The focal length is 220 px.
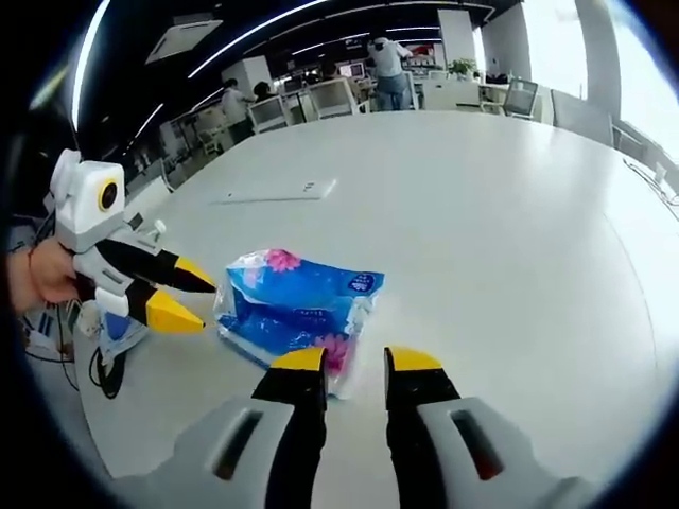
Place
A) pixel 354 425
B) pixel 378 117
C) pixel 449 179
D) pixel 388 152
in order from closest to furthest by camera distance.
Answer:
pixel 354 425
pixel 449 179
pixel 388 152
pixel 378 117

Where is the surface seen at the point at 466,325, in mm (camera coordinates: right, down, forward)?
(84, 57, 141)

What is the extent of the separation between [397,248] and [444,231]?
0.174 ft

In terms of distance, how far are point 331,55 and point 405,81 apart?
1.177 meters

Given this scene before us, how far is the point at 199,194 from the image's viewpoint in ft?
1.614

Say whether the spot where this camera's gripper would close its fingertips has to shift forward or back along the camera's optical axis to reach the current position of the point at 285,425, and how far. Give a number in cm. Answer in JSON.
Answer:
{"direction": "back", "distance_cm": 7.9}

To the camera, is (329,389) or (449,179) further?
(449,179)

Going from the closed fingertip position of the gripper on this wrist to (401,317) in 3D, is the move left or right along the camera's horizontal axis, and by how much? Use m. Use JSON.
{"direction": "right", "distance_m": 0.026}

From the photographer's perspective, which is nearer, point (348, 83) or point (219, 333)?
point (219, 333)

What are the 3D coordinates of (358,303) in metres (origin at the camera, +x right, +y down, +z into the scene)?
(0.004, 0.033, 0.128)

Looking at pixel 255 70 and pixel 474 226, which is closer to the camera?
pixel 474 226

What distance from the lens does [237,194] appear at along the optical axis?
0.401m

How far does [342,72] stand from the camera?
2.427 m

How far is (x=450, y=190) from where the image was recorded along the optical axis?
0.264 meters

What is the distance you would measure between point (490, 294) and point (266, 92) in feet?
10.402

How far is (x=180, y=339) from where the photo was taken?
17.3 cm

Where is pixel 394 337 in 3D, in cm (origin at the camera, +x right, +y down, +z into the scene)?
(3.0, 6.4, 14.8)

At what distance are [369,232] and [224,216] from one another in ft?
0.872

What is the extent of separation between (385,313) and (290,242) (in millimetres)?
141

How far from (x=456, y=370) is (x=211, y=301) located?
23.9 centimetres

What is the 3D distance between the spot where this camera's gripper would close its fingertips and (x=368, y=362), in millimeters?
26

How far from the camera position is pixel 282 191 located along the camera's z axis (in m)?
0.354

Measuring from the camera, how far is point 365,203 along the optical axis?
27.7cm

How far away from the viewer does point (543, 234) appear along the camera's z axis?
177 mm

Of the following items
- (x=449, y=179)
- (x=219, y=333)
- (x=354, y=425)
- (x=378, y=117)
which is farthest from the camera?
(x=378, y=117)

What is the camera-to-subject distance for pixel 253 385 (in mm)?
135

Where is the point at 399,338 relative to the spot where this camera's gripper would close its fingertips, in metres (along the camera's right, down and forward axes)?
(0.023, 0.010, 0.019)
